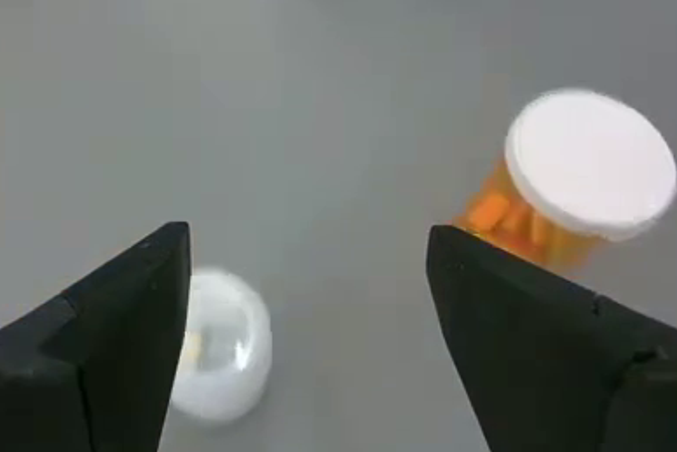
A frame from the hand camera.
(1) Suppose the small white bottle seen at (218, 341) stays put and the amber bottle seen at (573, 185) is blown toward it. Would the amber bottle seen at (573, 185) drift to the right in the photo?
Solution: no
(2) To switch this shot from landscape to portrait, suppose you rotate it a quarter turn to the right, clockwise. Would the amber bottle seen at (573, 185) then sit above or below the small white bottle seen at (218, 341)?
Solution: below
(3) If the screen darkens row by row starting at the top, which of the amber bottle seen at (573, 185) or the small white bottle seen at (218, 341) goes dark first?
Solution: the amber bottle
